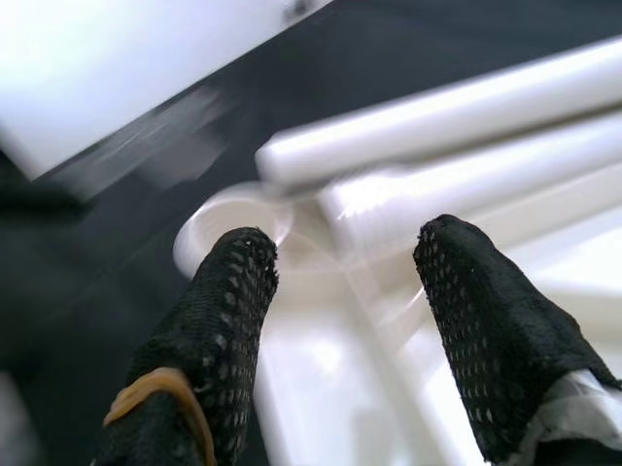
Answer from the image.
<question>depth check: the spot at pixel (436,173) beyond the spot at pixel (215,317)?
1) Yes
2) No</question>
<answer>1) Yes</answer>
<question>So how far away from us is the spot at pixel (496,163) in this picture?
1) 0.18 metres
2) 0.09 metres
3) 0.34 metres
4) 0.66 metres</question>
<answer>1) 0.18 metres</answer>
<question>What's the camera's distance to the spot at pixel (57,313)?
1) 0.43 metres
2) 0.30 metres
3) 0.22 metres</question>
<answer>3) 0.22 metres</answer>
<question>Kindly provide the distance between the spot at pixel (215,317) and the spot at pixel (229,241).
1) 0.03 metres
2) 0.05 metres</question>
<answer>1) 0.03 metres</answer>
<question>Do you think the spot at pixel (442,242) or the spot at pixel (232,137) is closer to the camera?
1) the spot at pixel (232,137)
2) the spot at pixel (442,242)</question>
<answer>2) the spot at pixel (442,242)</answer>
